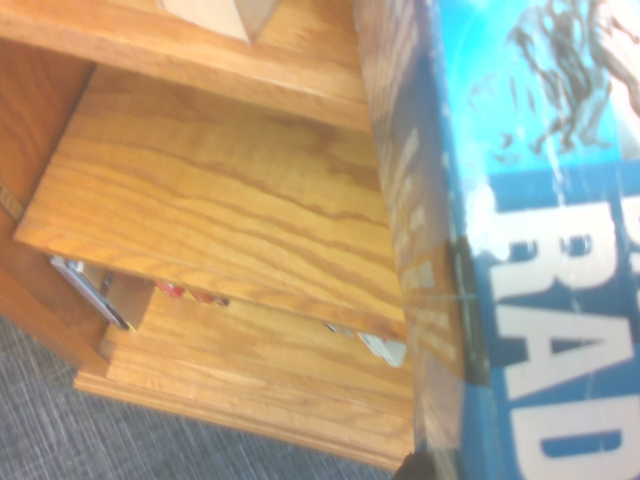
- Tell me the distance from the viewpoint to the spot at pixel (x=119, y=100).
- Maybe 63.8 centimetres.
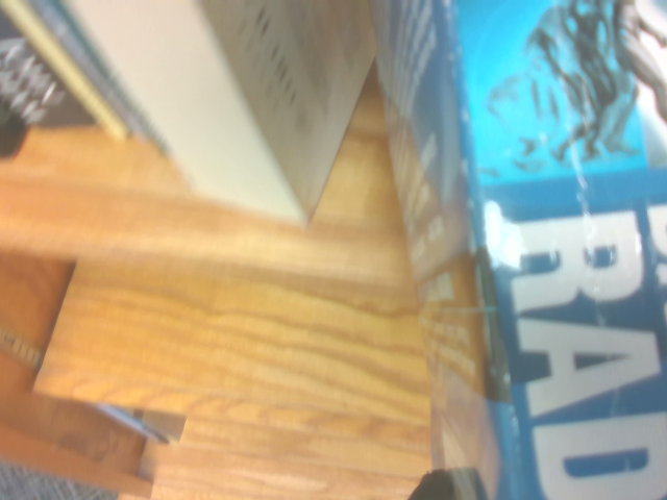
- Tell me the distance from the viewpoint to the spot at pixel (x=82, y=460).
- Maybe 61.9 centimetres.
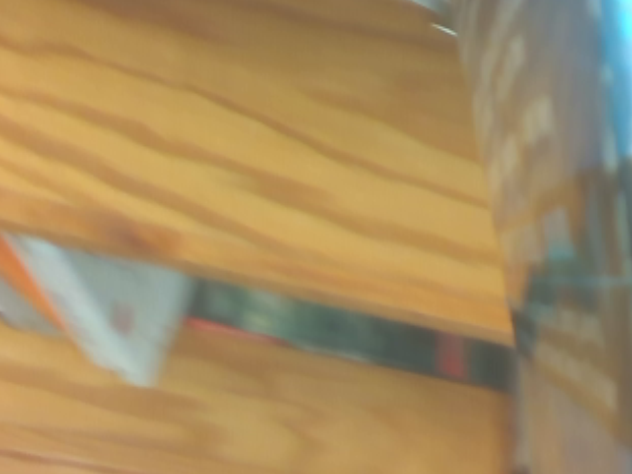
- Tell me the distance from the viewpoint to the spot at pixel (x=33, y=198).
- Maybe 66.0 centimetres.
